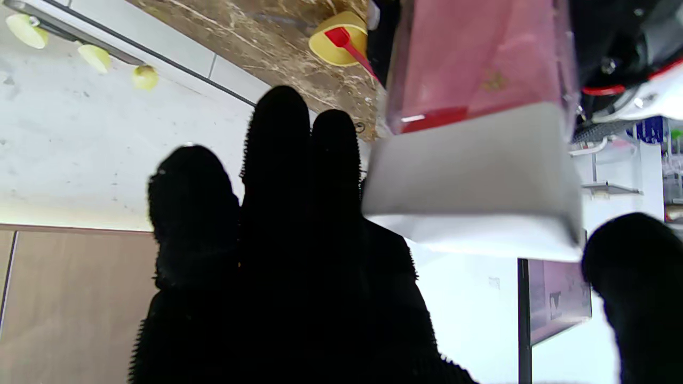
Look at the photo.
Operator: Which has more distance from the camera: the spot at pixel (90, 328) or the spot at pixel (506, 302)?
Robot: the spot at pixel (506, 302)
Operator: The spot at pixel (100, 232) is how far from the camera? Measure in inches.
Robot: 18.7 inches
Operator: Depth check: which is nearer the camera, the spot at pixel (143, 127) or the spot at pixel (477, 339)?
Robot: the spot at pixel (143, 127)
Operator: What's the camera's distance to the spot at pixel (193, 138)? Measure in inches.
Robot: 24.1 inches
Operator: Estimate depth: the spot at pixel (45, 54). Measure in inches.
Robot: 16.9 inches
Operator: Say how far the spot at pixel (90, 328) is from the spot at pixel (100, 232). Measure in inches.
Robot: 5.8 inches
